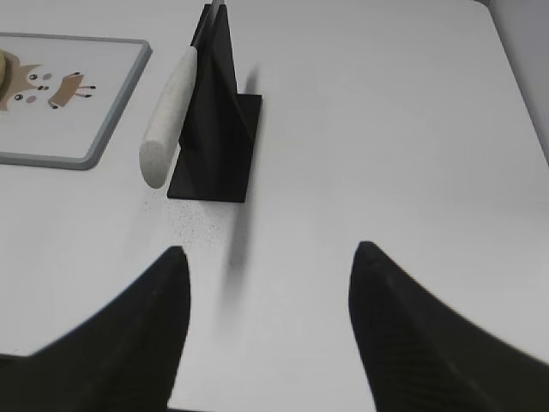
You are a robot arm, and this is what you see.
What's the depth to the spot at [462, 71]? [inches] Leave out the unit.
20.6

Determine whether the spot at [533, 312] is positioned farther from the camera than the spot at [512, 202]. Yes or no?
no

How far do you reckon the spot at [462, 71] is from the spot at [123, 313]? [inches] Leave out the unit.
21.2

Depth check: which is nearer the camera, the spot at [358, 261] or the spot at [496, 273]?
spot at [358, 261]

